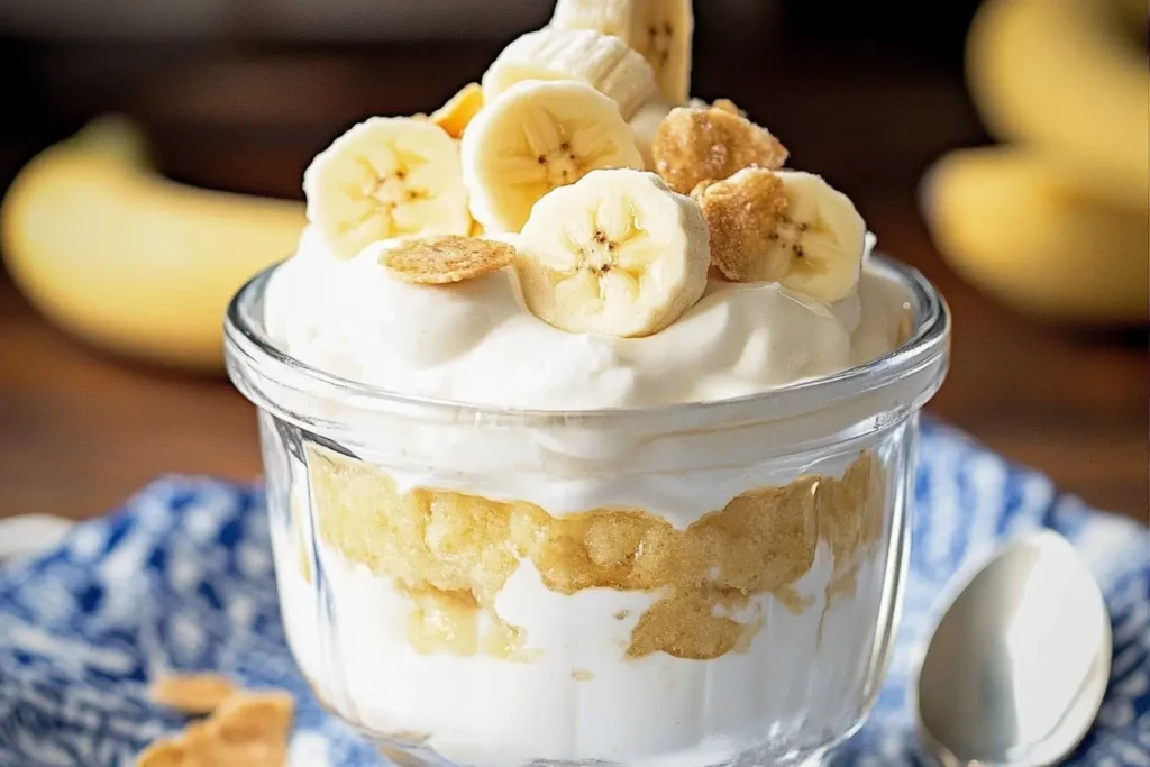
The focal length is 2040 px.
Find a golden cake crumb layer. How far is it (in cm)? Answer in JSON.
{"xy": [596, 553], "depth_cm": 29.4}
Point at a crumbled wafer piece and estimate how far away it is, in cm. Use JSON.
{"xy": [446, 258], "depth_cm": 30.2}
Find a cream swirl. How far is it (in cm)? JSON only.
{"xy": [545, 355], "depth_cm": 29.3}
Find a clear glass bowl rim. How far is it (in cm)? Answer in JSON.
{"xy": [684, 414], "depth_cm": 28.7}
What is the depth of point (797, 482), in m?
0.30
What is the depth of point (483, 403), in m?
0.29
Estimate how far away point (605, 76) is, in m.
0.33
